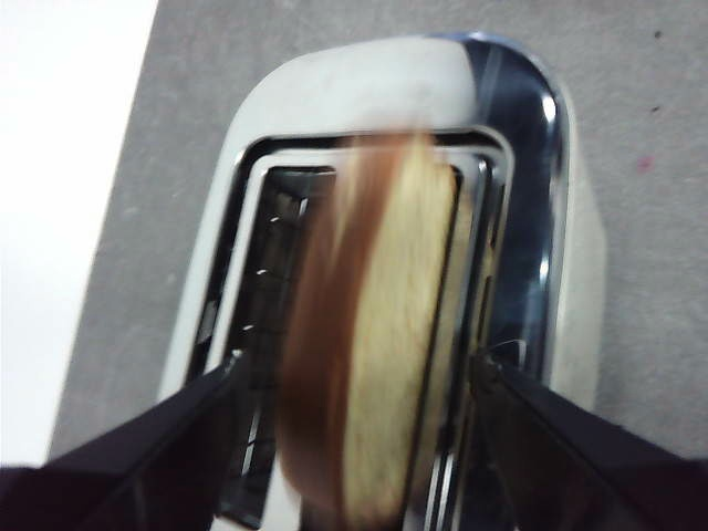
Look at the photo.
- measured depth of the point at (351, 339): 14.0 centimetres.
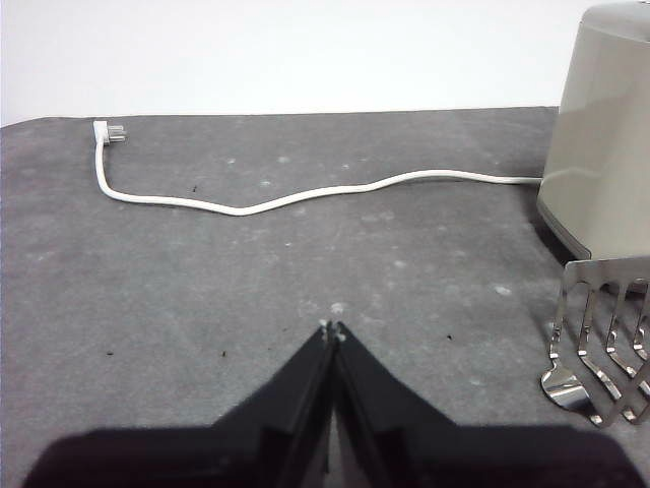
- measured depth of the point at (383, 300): 33.3 centimetres.
